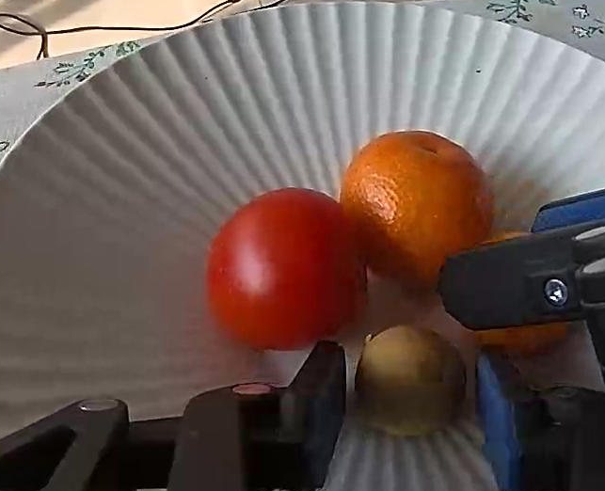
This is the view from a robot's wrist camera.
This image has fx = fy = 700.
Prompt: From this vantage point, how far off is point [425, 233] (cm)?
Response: 16.6 cm

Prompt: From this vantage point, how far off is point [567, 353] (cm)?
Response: 16.5 cm

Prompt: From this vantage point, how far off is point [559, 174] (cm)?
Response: 19.7 cm

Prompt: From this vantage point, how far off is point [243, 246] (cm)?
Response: 15.9 cm

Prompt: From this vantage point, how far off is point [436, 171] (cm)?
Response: 17.0 cm

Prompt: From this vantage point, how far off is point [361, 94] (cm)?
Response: 21.8 cm

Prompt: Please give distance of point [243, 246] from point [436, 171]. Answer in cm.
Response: 5.1 cm

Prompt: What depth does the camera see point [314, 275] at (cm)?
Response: 15.4 cm

